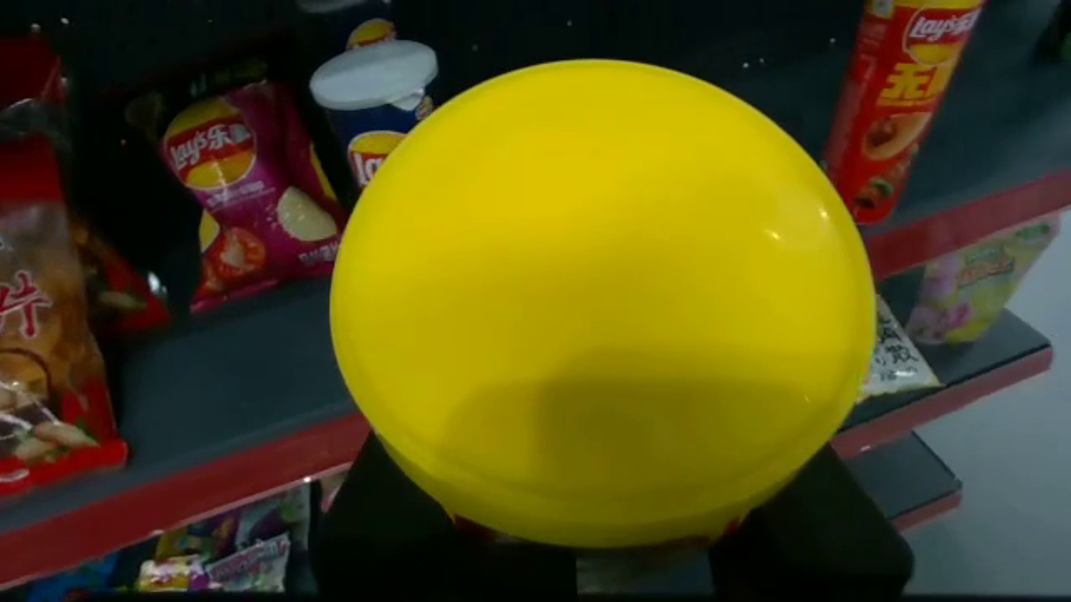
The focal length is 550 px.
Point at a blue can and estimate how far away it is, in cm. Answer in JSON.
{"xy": [370, 84], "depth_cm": 27.7}
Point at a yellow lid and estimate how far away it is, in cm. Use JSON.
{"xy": [604, 290], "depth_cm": 6.4}
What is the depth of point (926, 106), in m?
0.40
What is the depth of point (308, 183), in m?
0.51
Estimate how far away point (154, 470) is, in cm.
38.0
